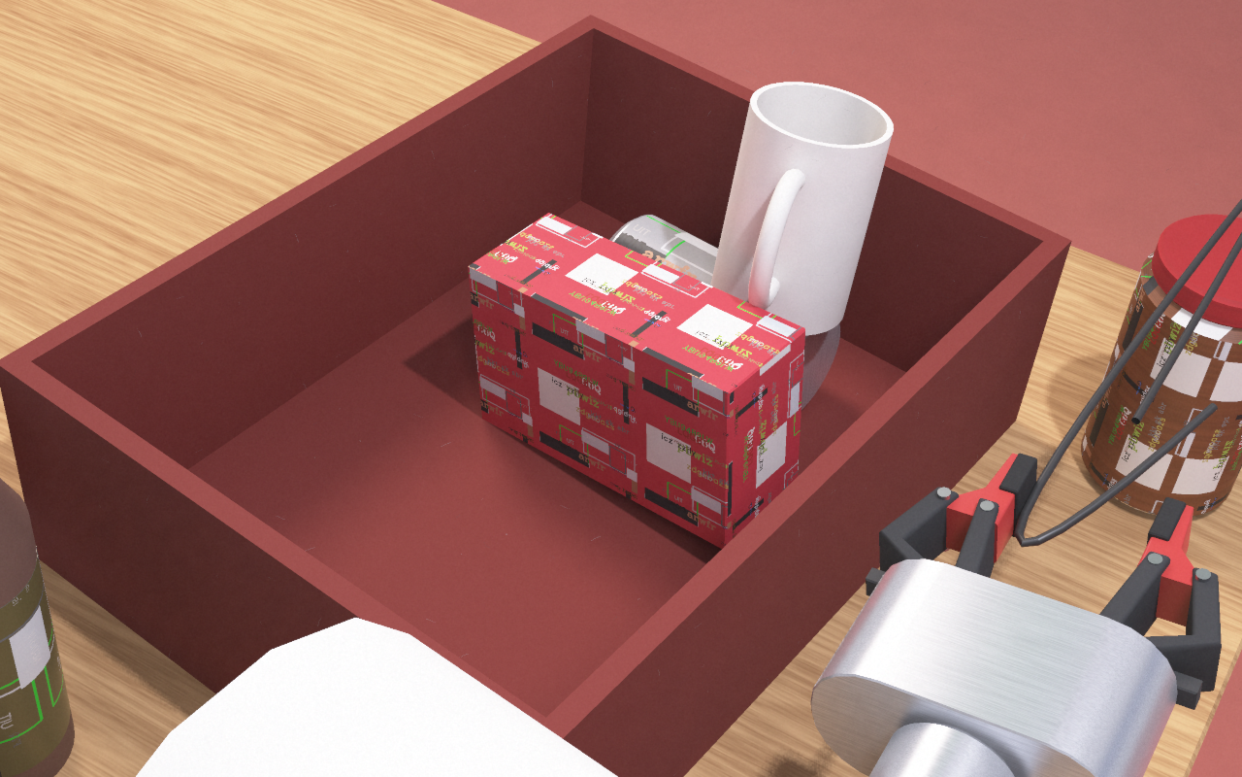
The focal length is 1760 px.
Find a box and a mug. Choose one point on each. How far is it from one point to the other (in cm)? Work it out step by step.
Box: pixel (638, 376), depth ≈ 79.8 cm
Mug: pixel (801, 201), depth ≈ 80.9 cm
Gap in the image plane ≈ 11.0 cm
Depth gap = 80.9 - 79.8 = 1.1 cm
Distance = sqrt(gap in the image plane^2 + depth gap^2) = sqrt(11.0^2 + 1.1^2) = 11.1 cm
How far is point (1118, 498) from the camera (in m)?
0.89
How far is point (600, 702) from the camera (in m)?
0.63
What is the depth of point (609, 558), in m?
0.84
